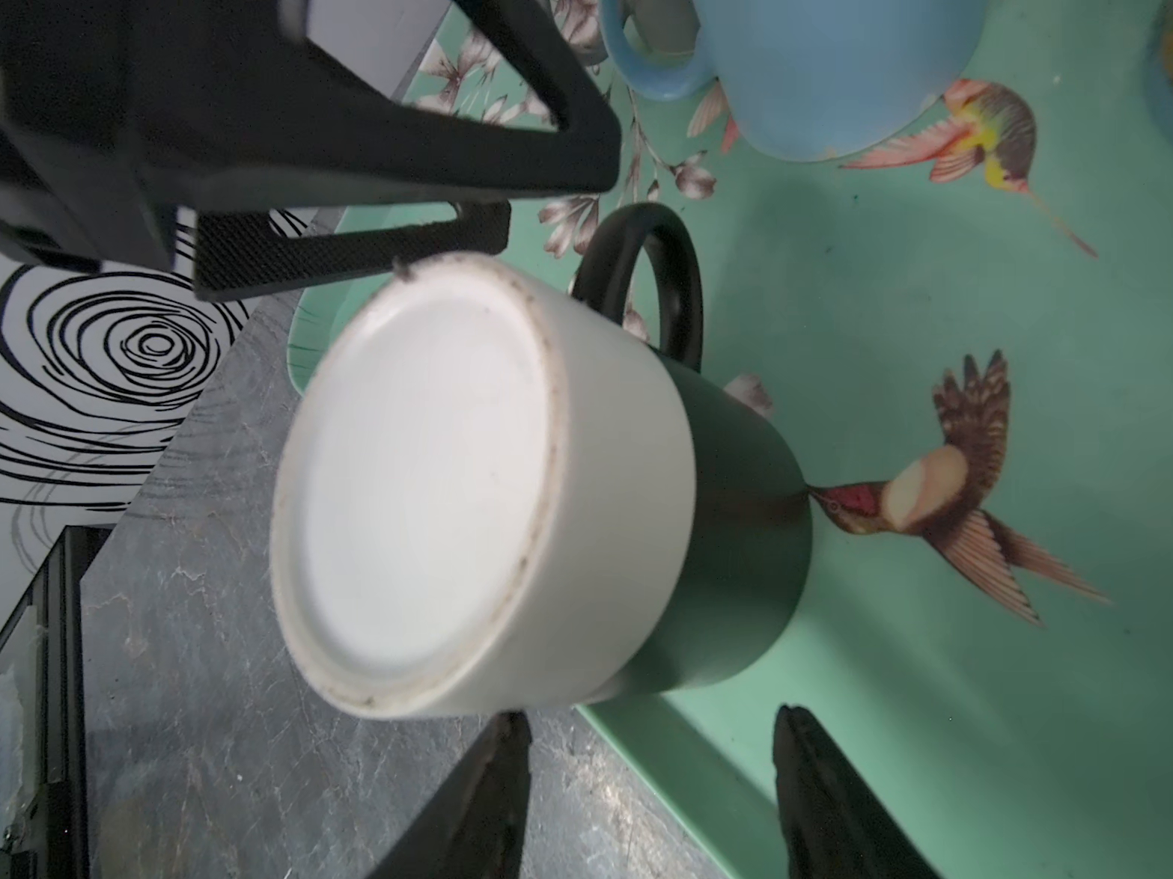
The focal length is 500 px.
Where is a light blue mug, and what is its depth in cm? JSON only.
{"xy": [829, 72], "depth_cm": 14.4}
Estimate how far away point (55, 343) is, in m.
0.373
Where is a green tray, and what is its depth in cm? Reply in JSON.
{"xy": [1149, 746], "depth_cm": 10.4}
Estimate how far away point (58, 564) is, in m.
0.431
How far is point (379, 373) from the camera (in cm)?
8.4
